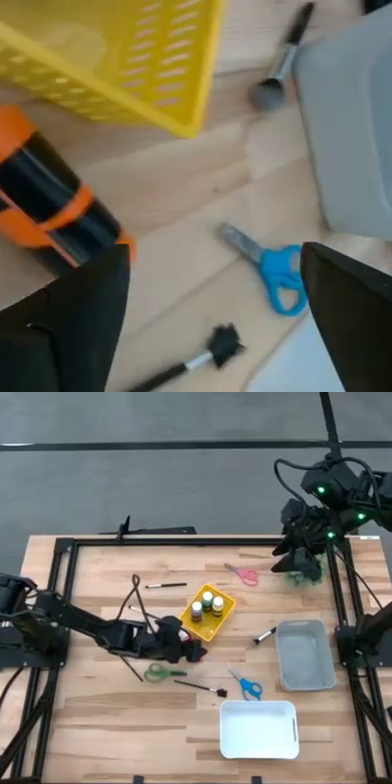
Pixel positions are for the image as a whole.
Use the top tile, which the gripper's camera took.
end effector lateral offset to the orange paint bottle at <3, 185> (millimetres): left: 70
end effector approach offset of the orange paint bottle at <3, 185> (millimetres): 11
